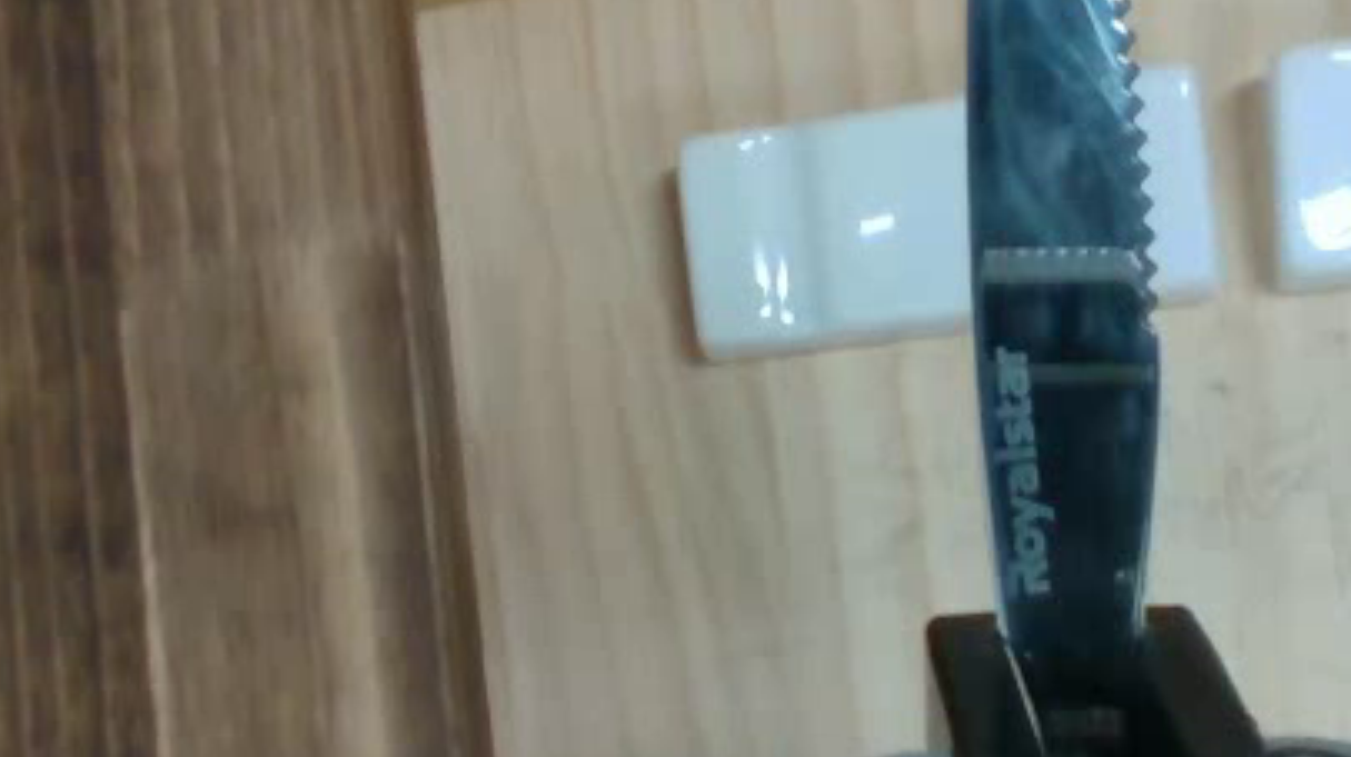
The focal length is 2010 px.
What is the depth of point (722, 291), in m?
0.40
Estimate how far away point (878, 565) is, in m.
0.40
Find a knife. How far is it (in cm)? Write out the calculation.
Location: (1062, 265)
Edge pixels: (971, 253), (1147, 246)
Span in the image = √((1147 - 971)² + (253 - 246)²) = 176 px
Physical span ≈ 1.5 cm
Distance from the camera = focal length · physical span / span in the image = 2010 · 1.5 / 176 = 17.1 cm
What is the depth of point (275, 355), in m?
0.32
